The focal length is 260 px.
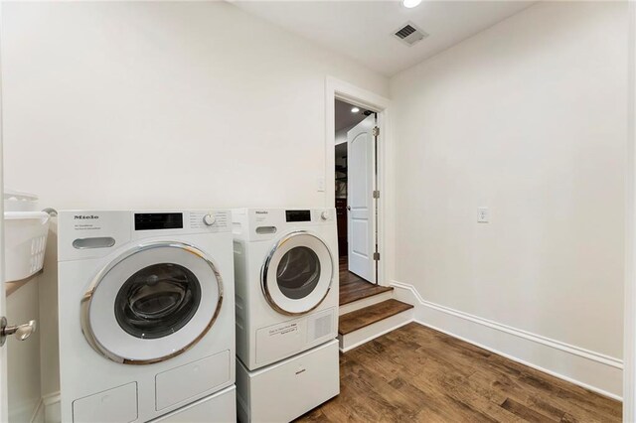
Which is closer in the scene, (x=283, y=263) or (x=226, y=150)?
(x=283, y=263)

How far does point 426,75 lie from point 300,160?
1485mm

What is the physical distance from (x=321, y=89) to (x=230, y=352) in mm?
2042

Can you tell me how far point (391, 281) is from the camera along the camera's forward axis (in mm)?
2746

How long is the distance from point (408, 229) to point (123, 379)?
2.37 metres

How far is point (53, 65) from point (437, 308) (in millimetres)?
3063

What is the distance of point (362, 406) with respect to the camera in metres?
1.46

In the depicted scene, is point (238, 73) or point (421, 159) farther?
point (421, 159)

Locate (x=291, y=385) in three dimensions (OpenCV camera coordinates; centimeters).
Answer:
(-14, 92, 137)

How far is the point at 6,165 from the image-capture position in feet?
3.90

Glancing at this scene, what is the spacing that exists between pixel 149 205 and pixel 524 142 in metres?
2.51

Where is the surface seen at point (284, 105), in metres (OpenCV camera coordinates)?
(-0.26, -0.83, 2.04)

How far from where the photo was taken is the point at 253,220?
1304 mm

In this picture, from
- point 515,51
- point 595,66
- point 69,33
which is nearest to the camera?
point 69,33

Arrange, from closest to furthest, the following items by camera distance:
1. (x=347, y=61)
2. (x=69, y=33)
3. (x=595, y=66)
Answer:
(x=69, y=33), (x=595, y=66), (x=347, y=61)

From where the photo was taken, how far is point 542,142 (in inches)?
69.9

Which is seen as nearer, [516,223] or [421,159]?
[516,223]

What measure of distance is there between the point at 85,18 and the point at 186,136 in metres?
0.72

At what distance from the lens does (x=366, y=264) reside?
2957 millimetres

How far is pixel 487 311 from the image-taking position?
2049mm

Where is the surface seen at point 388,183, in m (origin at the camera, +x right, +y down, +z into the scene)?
(0.74, -0.30, 2.74)

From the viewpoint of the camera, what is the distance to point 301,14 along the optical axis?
1.89 meters

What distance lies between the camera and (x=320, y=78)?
224 centimetres
